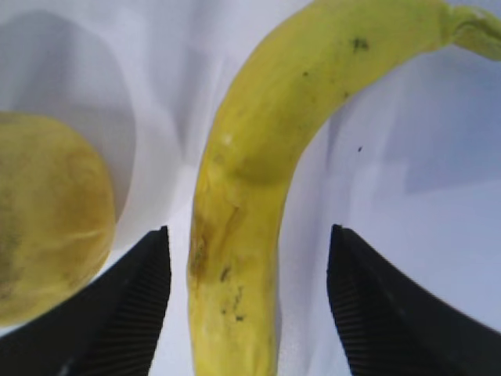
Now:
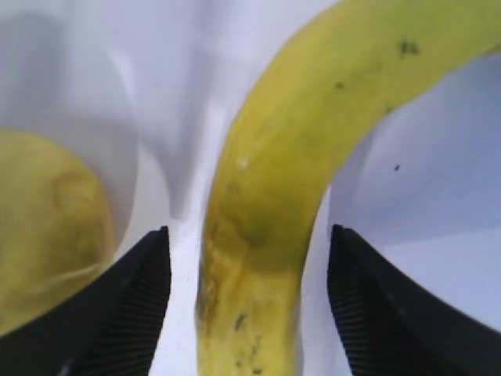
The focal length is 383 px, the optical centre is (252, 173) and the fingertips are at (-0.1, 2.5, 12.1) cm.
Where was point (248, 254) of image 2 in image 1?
[232, 215]
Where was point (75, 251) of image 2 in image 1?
[84, 215]
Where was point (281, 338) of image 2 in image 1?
[260, 288]
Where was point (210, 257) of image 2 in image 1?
[200, 218]
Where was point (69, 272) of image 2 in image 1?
[79, 232]
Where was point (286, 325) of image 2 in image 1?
[264, 277]
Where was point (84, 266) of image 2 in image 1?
[91, 229]
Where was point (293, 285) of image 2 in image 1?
[271, 243]
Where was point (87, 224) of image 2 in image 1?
[93, 193]
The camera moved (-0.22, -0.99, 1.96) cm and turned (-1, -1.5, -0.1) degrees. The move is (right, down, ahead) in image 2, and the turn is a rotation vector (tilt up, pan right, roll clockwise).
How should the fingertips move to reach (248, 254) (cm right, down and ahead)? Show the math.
Match in image 1: (232, 215)
Lens distortion: small
Without the rotation = (232, 215) rotated by (1, 1.5, 0.1) degrees = (242, 208)
Shift in y = 208 − 254 = -46 px
Pixels from centre = 208 − 173 = 35 px
Depth = (focal length × move down − pixels from centre × move ahead) ÷ shift = (383 × (-0.99) − 35 × 1.96) ÷ (-46) = (-379.17 − 68.6) ÷ (-46) = -447.77 ÷ (-46) = 9.7 cm
Right of the camera = (x − centre x) × depth ÷ focal length = (248 − 252) × 9.7 ÷ 383 = -0.1 cm
Down from the camera = (y − centre y) × depth ÷ focal length = (254 − 173) × 9.7 ÷ 383 = 2.1 cm
From the fingertips = (right, down, depth) − fingertips = (-0.1, 2.1, 9.7) − (-0.1, 2.5, 12.1) = (0.0, -0.4, -2.4) cm
If I closed now, would that point be between the fingertips? maybe
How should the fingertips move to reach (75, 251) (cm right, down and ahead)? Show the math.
Match in image 1: (84, 215)
Lens distortion: small
Without the rotation = (84, 215) rotated by (1, 1.5, 0.1) degrees = (96, 208)
Shift in y = 208 − 251 = -43 px
Pixels from centre = 208 − 173 = 35 px
Depth = (focal length × move down − pixels from centre × move ahead) ÷ shift = (383 × (-0.99) − 35 × 1.96) ÷ (-43) = (-379.17 − 68.6) ÷ (-43) = -447.77 ÷ (-43) = 10.4 cm
Right of the camera = (x − centre x) × depth ÷ focal length = (75 − 252) × 10.4 ÷ 383 = -4.8 cm
Down from the camera = (y − centre y) × depth ÷ focal length = (251 − 173) × 10.4 ÷ 383 = 2.1 cm
From the fingertips = (right, down, depth) − fingertips = (-4.8, 2.1, 10.4) − (-0.1, 2.5, 12.1) = (-4.7, -0.4, -1.7) cm
If I closed now, would that point be between the fingertips? maybe
